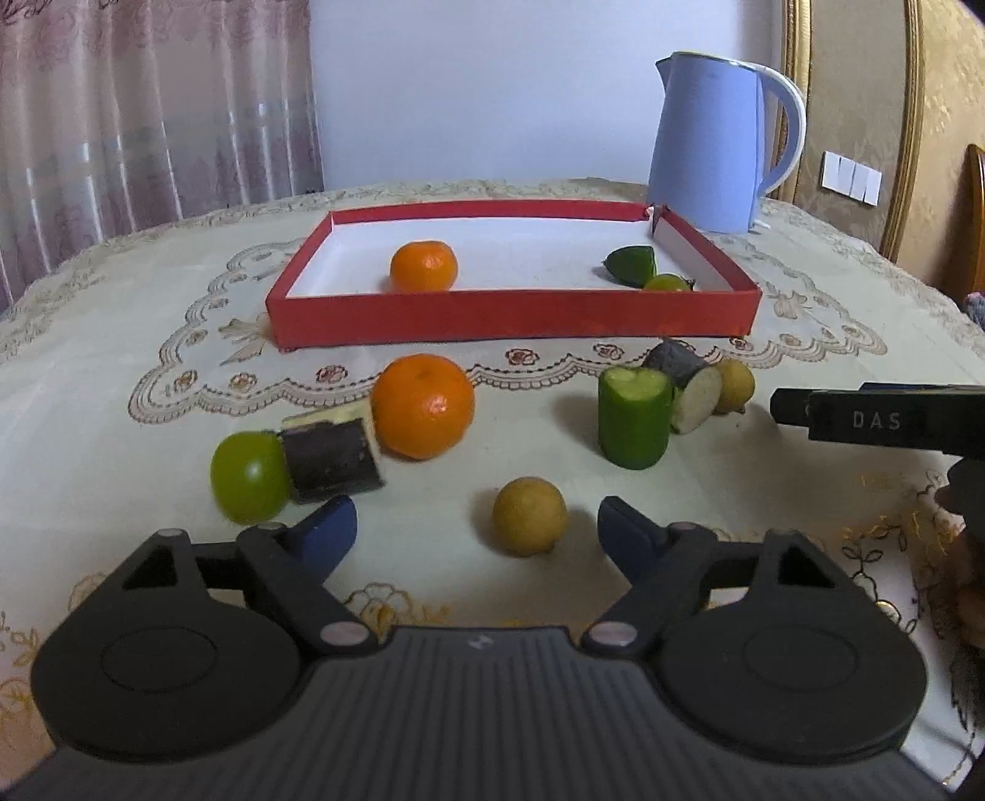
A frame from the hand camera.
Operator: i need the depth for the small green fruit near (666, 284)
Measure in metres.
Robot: Estimated at 0.261 metres.
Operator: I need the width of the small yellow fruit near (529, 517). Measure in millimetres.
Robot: Probably around 25 millimetres.
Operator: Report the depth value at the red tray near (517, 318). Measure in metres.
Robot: It's roughly 0.250 metres from the lens.
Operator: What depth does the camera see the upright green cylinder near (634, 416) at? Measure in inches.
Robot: Roughly 6.8 inches.
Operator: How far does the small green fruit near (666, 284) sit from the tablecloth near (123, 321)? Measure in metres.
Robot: Somewhere around 0.413 metres.
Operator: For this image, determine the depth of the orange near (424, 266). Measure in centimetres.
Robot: That's 27.8 centimetres.
